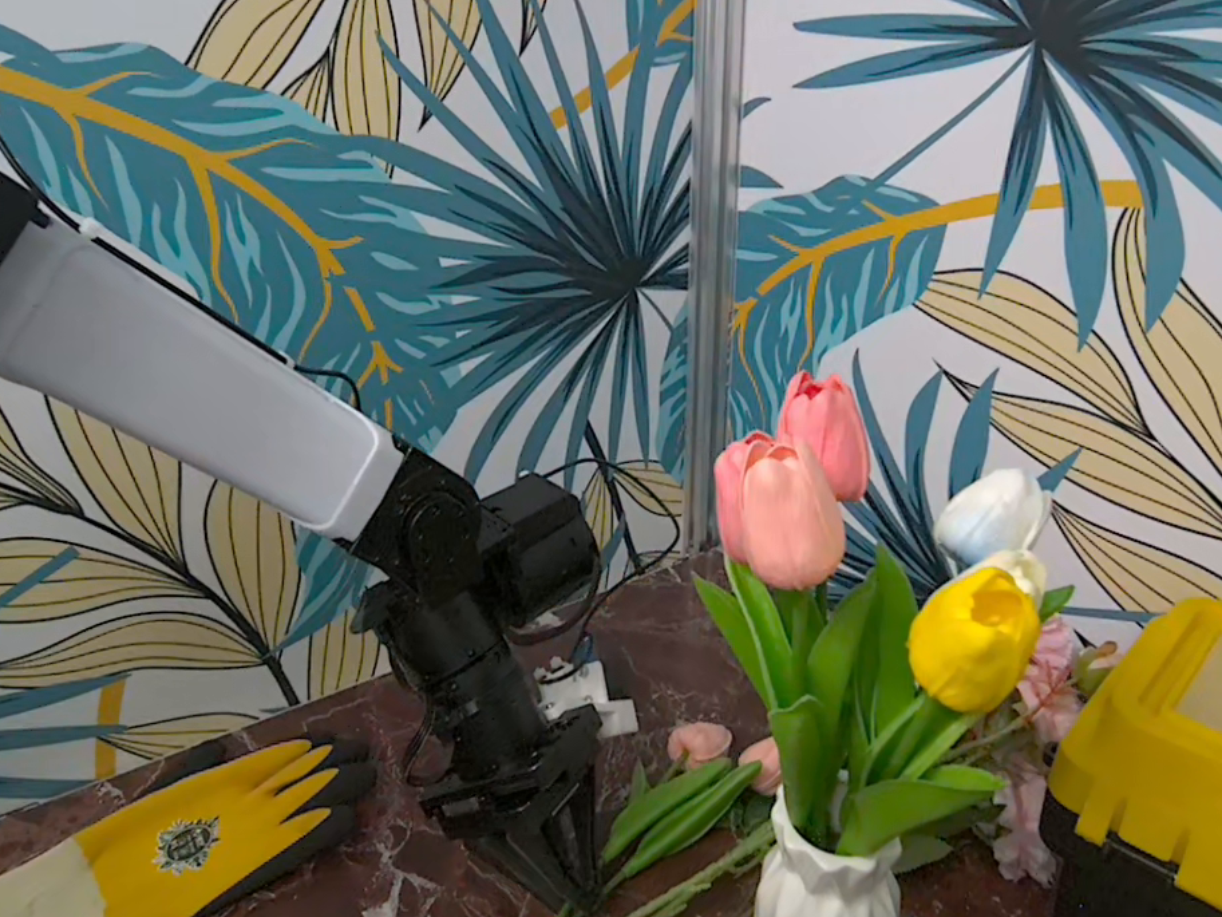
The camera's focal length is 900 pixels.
Question: With pixel columns counted from the left edge, is the white vase's column minus the centre column positive or negative?
Answer: positive

Question: If the hand sits mid-frame, which side of it, left or right, has more room to spare because of the white vase?
Answer: left

Question: In a list sorted by increasing x-coordinate, would an object exactly at the image centre come after or before the pink tulip @ x=823, y=419?
Answer: before

